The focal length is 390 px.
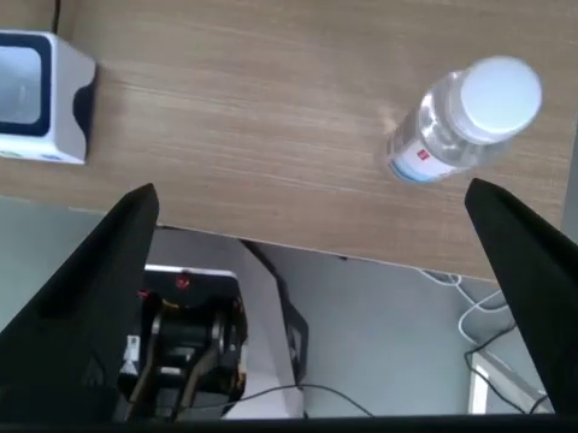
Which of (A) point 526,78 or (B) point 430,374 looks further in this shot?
(B) point 430,374

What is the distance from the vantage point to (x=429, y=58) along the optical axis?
0.382 meters

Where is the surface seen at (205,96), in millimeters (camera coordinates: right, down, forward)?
(-84, -120, 393)

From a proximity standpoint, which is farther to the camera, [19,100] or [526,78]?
[19,100]

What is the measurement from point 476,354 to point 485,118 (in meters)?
1.131

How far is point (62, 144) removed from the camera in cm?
36.0

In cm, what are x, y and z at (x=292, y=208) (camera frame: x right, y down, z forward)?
(0.3, -0.8, 38.5)

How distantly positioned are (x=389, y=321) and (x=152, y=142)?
950mm

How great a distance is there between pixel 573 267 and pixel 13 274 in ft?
4.676

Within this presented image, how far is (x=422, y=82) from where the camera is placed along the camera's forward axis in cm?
38.2

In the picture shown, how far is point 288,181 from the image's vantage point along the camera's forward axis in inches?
15.18

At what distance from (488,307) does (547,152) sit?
89.1 centimetres

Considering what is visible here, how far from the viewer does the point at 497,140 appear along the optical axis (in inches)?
7.58

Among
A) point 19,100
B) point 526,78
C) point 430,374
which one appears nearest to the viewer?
point 526,78

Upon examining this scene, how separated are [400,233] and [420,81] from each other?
14.9cm

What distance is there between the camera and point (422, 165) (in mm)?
254

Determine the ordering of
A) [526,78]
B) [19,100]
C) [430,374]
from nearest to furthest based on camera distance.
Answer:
[526,78], [19,100], [430,374]

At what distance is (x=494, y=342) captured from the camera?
1135 mm

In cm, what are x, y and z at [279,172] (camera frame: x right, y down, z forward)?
(-0.9, -4.3, 38.6)

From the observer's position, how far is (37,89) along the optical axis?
34.3cm

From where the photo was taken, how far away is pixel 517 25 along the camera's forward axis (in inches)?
14.95

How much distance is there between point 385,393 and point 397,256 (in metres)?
0.922
